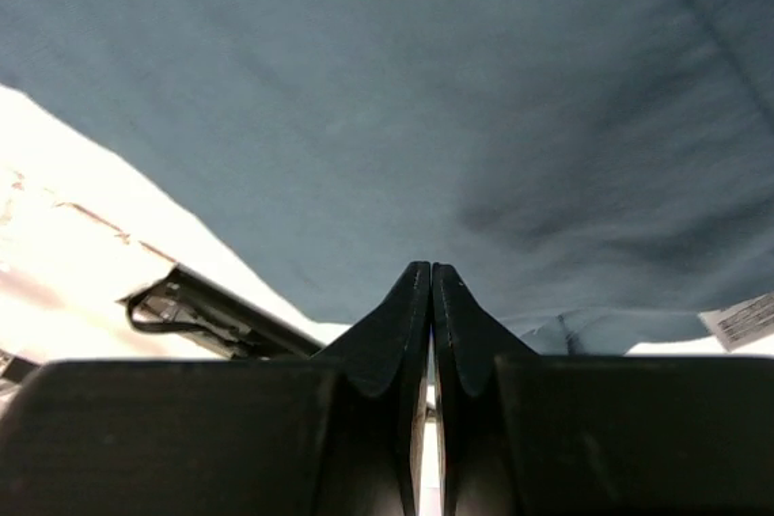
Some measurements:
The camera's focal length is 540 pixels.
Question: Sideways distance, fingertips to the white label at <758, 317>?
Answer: 9.7 cm to the right

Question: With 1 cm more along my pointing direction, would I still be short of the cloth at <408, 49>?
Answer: yes

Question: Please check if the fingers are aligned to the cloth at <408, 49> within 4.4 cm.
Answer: no

